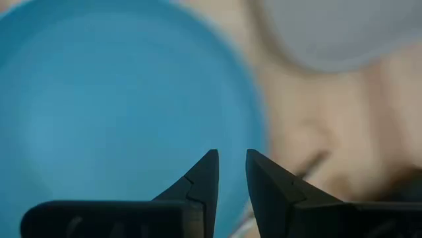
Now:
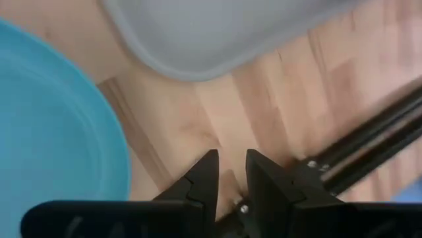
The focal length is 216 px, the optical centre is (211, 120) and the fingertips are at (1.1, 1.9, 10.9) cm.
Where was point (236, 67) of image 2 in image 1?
[364, 62]
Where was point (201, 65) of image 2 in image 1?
[333, 59]
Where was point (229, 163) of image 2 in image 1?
[344, 166]
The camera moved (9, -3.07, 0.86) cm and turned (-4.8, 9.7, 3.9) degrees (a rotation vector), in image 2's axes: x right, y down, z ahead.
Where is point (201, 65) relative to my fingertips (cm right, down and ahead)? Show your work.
Same point in image 1: (333, 59)
Lens distortion: small
Corrected for the turn = (333, 59) rotated by (4.8, -9.7, -3.9) degrees = (287, 38)
Disparity in x = 287 - 201 = 86 px
Pixels from centre = 287 - 211 = 76 px
Depth = (focal length * move right - pixels from centre * move ahead) / disparity = (216 * 9 - 76 * 0.86) / 86 = (1944 - 65.36) / 86 = 1878.64 / 86 = 21.8 cm
Right of the camera = (x - centre x) * depth / focal length = (201 - 211) * 21.8 / 216 = -1.0 cm
Down from the camera = (y - centre y) * depth / focal length = (65 - 120) * 21.8 / 216 = -5.6 cm
From the fingertips = (right, down, depth) - fingertips = (-1.0, -5.6, 21.8) - (1.1, 1.9, 10.9) = (-2.1, -7.5, 10.9) cm
Between the fingers? no
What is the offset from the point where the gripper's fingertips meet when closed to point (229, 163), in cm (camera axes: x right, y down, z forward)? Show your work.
Same point in image 1: (344, 166)
Lens distortion: small
Corrected for the turn = (344, 166) rotated by (4.8, -9.7, -3.9) degrees = (299, 137)
Disparity in x = 299 - 229 = 70 px
Pixels from centre = 299 - 211 = 88 px
Depth = (focal length * move right - pixels from centre * move ahead) / disparity = (216 * 9 - 88 * 0.86) / 70 = (1944 - 75.68) / 70 = 1868.32 / 70 = 26.7 cm
Right of the camera = (x - centre x) * depth / focal length = (229 - 211) * 26.7 / 216 = 2.2 cm
Down from the camera = (y - centre y) * depth / focal length = (163 - 120) * 26.7 / 216 = 5.3 cm
From the fingertips = (right, down, depth) - fingertips = (2.2, 5.3, 26.7) - (1.1, 1.9, 10.9) = (1.1, 3.4, 15.8) cm
Between the fingers? no
